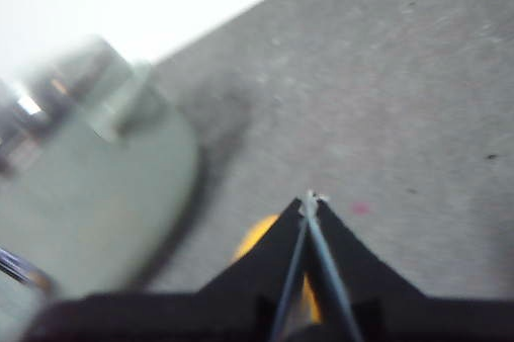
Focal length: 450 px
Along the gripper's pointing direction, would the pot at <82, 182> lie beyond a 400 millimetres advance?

No.

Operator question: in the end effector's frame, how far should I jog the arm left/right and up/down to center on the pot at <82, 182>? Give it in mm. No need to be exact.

159 left, then 82 down

